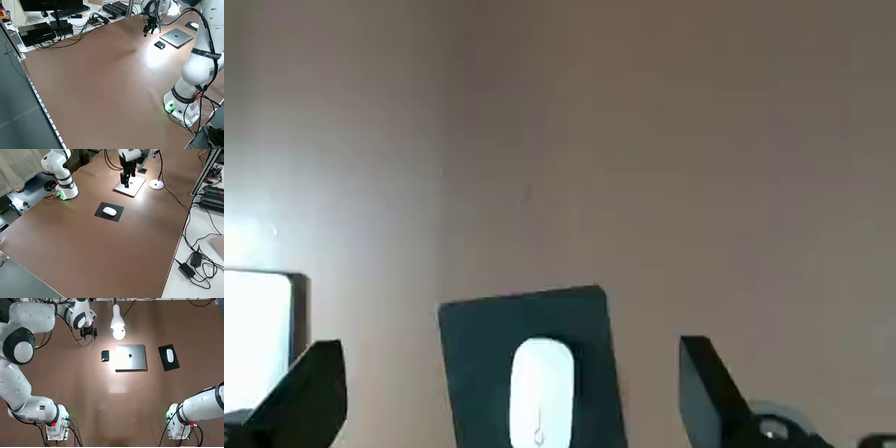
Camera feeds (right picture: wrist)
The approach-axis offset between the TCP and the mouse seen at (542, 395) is 0.34 meters.
